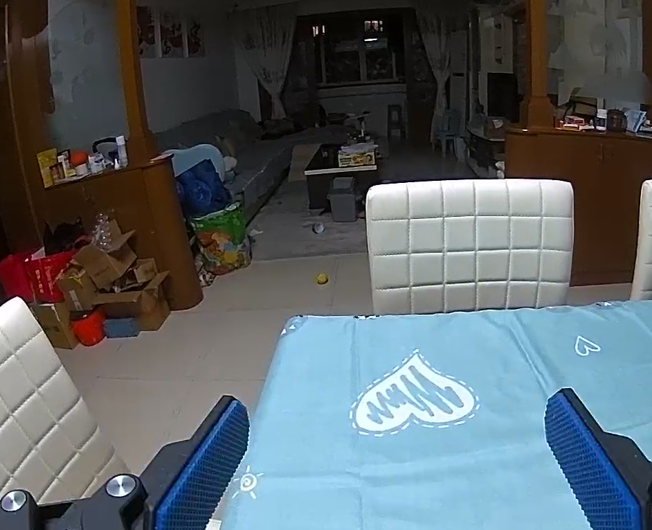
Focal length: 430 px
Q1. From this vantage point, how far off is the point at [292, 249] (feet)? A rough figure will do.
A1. Roughly 10 ft

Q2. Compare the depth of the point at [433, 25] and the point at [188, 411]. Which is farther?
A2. The point at [433, 25]

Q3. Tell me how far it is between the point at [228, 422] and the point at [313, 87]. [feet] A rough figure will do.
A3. Roughly 18 ft

